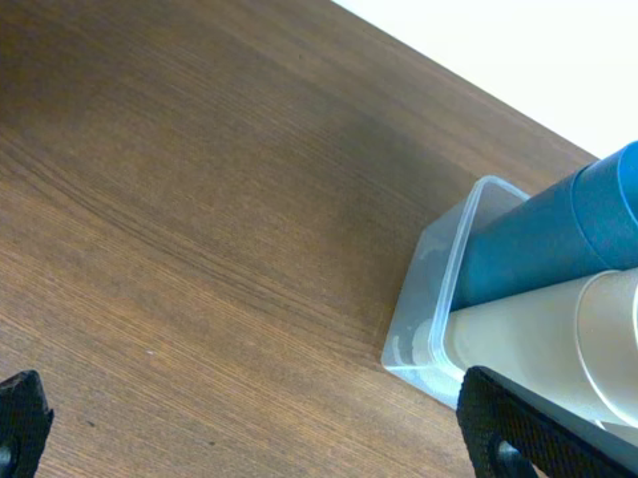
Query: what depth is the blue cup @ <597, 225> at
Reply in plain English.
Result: About 10.5 in.
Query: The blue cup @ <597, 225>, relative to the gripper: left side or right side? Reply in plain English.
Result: Confirmed: right.
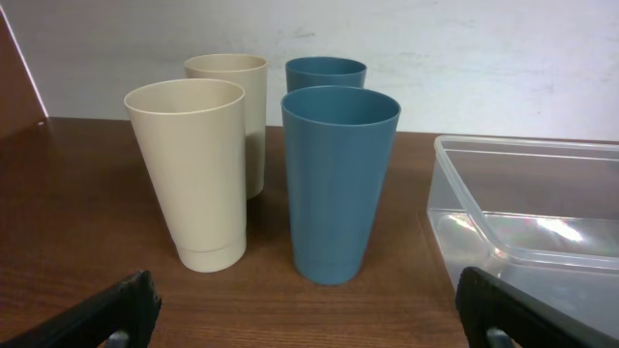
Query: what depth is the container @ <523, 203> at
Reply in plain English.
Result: About 15.1 in.
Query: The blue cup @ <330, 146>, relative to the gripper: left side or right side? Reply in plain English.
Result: Confirmed: right.
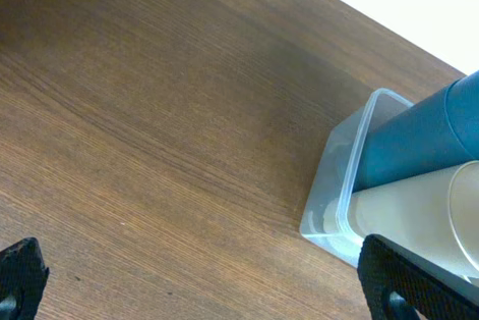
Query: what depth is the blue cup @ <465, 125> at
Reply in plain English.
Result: About 10.5 in.
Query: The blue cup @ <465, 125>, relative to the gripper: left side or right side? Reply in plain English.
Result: Confirmed: right.
